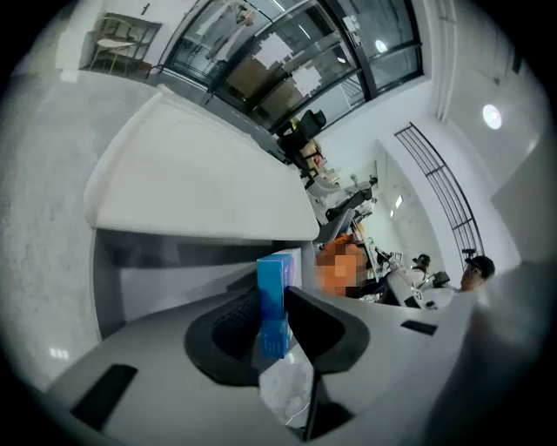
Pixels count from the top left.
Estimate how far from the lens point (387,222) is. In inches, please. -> 183.4 in
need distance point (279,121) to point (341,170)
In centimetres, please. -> 256.1 cm
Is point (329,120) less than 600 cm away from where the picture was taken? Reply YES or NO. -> YES
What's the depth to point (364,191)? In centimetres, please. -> 168.0 cm
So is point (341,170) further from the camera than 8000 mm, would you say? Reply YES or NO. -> NO
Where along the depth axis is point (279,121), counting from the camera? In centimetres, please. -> 241.8 cm
